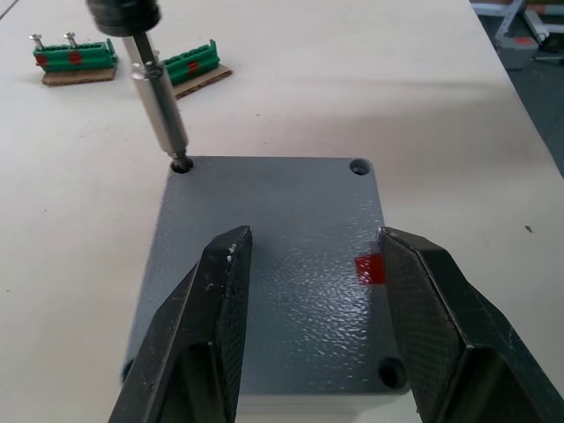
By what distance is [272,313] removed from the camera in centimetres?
9.2

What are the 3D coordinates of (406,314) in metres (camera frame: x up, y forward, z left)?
(-0.023, 0.077, -0.028)

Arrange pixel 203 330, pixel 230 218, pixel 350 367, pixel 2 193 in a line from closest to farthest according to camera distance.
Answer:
pixel 203 330 < pixel 350 367 < pixel 230 218 < pixel 2 193

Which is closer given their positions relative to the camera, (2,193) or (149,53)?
(149,53)

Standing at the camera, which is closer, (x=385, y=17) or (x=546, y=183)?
(x=546, y=183)

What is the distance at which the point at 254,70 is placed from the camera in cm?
24.2

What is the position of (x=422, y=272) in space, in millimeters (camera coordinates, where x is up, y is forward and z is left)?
(-12, 69, -28)

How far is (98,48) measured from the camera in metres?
0.219

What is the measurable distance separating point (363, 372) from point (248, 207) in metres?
0.057

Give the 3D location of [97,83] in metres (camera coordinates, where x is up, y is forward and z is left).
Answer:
(0.085, 0.229, 0.124)

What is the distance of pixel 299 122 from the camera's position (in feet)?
0.702

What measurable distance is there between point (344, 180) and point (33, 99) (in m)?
0.218

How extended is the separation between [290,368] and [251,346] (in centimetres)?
1.1

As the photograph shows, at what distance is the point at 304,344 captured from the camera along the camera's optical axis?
0.290ft

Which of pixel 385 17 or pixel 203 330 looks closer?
pixel 203 330

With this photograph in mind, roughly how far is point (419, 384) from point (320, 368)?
2.4cm

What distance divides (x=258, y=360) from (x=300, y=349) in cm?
1.1

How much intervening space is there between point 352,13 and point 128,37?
263 mm

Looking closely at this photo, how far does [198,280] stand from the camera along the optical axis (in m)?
0.067

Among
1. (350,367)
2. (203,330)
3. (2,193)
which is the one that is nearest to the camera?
(203,330)

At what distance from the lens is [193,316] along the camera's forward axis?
59mm

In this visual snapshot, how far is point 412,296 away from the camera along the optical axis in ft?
0.240

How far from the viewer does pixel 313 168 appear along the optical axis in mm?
120
